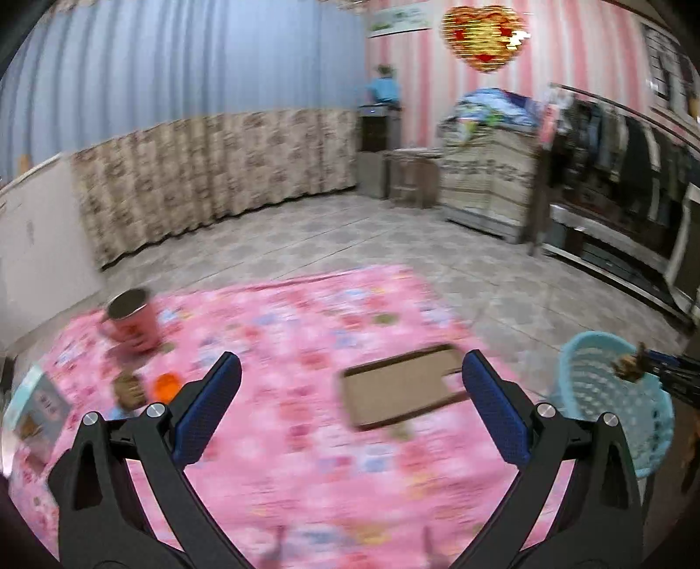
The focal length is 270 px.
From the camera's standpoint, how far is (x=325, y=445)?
0.211m

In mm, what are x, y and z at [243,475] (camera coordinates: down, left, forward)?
(172, 93, 176)

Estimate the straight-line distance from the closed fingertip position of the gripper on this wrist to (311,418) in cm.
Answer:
15.1

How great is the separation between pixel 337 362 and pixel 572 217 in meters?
2.085

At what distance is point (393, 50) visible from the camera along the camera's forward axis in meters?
2.181

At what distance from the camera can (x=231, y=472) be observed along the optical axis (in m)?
0.177

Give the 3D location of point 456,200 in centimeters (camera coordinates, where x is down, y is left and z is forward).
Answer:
(-64.7, -87.8, 205.4)

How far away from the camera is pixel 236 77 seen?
5.508ft

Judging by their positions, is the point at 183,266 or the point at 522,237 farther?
the point at 522,237

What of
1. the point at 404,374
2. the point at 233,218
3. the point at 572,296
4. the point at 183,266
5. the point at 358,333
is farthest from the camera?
the point at 233,218

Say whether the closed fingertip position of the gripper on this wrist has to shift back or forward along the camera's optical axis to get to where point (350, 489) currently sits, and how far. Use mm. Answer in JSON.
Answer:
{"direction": "forward", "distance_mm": 42}

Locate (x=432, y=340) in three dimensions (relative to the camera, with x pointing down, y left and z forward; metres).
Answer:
(0.078, -0.103, 0.324)

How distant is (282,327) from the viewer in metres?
0.350

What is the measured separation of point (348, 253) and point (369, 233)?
37.3 cm

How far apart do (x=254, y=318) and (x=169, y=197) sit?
6.706 ft

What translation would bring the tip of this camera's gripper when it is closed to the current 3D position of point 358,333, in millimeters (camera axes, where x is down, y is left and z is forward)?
(35, -11, 211)

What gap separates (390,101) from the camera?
238.7cm

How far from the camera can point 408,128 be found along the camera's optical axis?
2559 mm

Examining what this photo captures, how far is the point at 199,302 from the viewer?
0.387 meters

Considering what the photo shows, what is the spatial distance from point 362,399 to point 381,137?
9.188 ft

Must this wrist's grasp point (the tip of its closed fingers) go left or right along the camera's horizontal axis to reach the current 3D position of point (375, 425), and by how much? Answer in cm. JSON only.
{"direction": "right", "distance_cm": 2.4}

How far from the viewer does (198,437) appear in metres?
0.063

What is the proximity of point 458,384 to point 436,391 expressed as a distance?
0.029 meters

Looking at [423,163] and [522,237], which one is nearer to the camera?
[522,237]

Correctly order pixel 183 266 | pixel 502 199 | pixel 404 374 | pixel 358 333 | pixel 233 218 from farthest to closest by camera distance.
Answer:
1. pixel 233 218
2. pixel 502 199
3. pixel 183 266
4. pixel 358 333
5. pixel 404 374

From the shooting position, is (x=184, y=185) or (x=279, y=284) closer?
(x=279, y=284)

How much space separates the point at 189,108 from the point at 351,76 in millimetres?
1807
